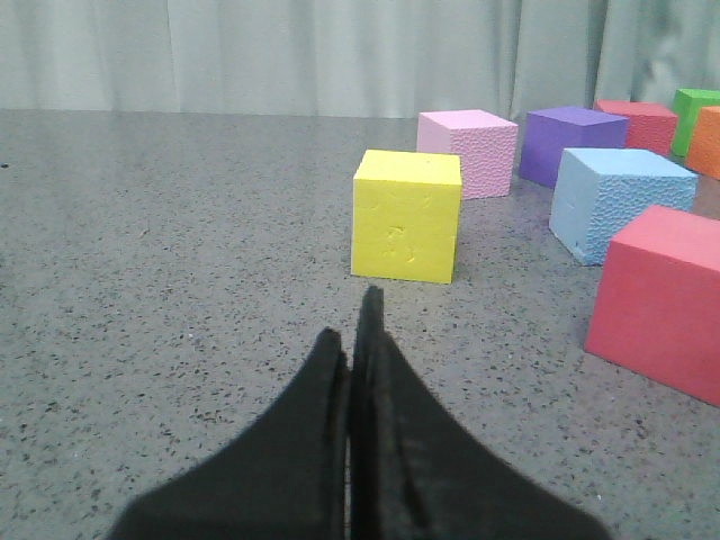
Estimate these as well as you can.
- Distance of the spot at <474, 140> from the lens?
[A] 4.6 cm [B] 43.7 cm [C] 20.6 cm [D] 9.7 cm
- [B]
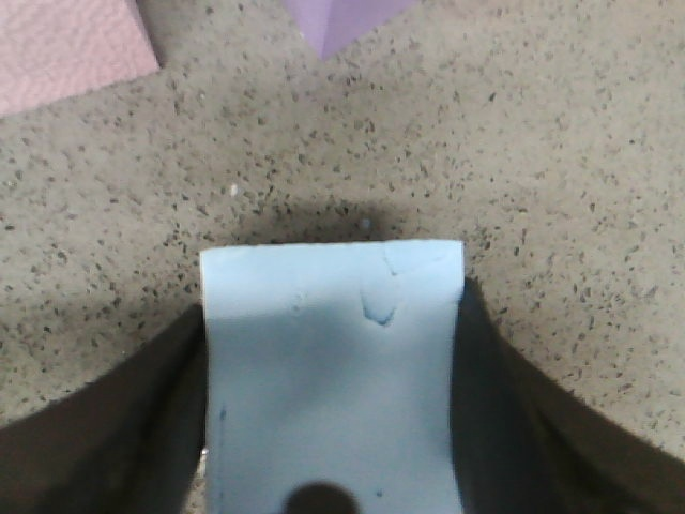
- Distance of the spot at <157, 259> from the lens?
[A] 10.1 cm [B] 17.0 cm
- [B]
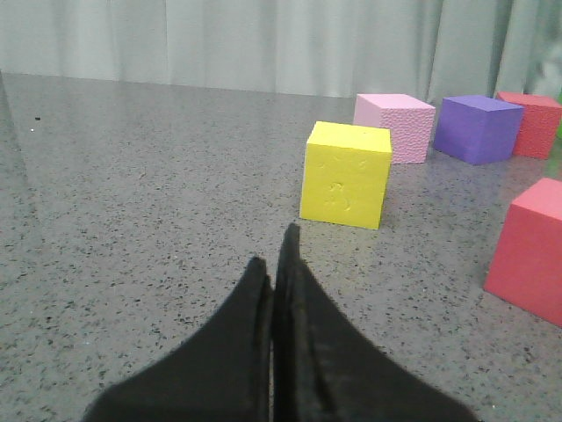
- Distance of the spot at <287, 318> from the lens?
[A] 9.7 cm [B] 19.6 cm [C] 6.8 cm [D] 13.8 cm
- [A]
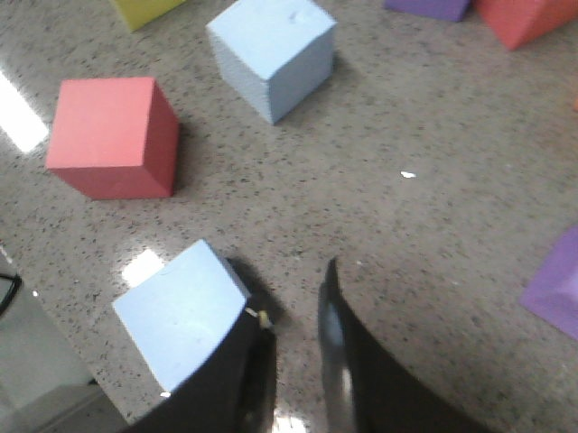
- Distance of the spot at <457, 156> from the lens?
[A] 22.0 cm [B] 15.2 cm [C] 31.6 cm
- [C]
